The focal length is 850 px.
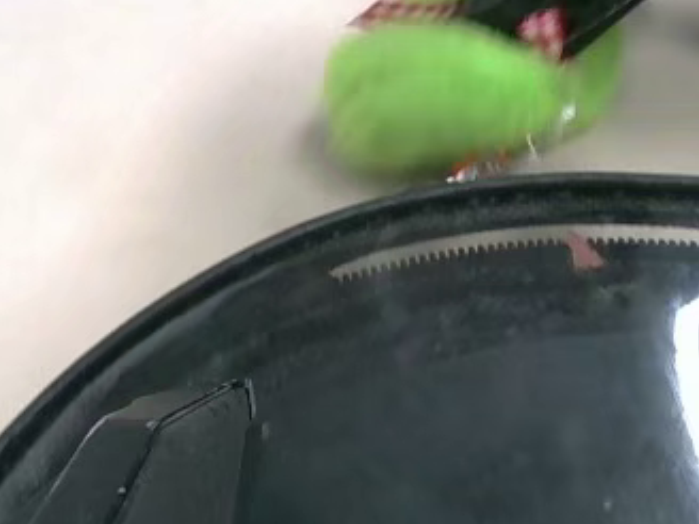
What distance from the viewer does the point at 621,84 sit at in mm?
170

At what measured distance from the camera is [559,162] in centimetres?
15.9

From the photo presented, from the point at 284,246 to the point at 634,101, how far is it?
8.4cm

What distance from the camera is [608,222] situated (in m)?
0.120

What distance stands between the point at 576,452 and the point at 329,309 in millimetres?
40

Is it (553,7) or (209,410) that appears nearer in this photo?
(209,410)

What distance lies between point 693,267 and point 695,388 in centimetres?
2.0

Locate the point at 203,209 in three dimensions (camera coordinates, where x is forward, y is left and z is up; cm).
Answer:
(16.1, 2.6, 0.9)

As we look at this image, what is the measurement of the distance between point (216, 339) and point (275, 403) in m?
0.014

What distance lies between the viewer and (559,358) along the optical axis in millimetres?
109

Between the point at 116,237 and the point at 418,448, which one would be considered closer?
the point at 418,448

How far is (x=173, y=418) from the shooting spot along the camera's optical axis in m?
0.084

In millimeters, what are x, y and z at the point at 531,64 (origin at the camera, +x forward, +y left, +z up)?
(150, -32, 35)

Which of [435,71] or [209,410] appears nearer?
[209,410]

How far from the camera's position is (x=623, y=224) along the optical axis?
12.0 cm

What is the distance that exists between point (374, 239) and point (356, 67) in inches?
1.70

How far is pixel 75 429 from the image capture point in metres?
0.111

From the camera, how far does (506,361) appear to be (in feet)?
0.362

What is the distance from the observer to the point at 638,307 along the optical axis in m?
0.113

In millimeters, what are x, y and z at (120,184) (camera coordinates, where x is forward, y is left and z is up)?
(170, 43, 15)

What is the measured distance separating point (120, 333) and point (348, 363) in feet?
0.104
